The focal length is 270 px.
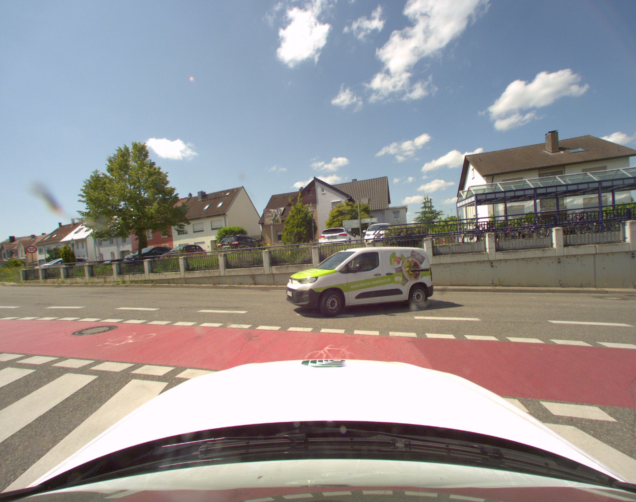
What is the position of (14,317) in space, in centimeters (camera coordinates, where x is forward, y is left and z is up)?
(770, 869, -187)

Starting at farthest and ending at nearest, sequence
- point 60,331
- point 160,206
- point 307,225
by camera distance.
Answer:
point 307,225 > point 160,206 > point 60,331

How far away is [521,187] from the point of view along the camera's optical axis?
13.6 metres

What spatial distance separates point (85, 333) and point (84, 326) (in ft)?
2.44

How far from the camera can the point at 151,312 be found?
25.3 ft

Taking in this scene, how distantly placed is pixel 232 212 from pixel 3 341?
3716 cm

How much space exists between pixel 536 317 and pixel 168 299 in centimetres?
1170

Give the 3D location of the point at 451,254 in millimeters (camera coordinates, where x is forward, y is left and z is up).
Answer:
(11701, -5854, -170)

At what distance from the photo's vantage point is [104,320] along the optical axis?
6.80 metres

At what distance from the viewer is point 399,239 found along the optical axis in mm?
12650

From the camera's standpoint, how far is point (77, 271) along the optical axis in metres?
20.0

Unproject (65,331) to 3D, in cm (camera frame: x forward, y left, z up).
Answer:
(579, 544, -173)

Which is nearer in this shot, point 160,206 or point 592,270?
point 592,270

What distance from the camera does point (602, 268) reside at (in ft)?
35.6

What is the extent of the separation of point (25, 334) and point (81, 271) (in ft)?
61.3

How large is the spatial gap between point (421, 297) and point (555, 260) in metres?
7.55

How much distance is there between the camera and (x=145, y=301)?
9.88 m

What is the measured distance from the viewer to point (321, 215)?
33766 mm

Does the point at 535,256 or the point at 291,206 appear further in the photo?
the point at 291,206

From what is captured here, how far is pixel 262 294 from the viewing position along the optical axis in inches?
441

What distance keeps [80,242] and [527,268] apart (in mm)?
73495

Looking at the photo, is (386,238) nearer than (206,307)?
No

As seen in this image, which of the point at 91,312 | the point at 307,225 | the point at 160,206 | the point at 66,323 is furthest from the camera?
the point at 307,225
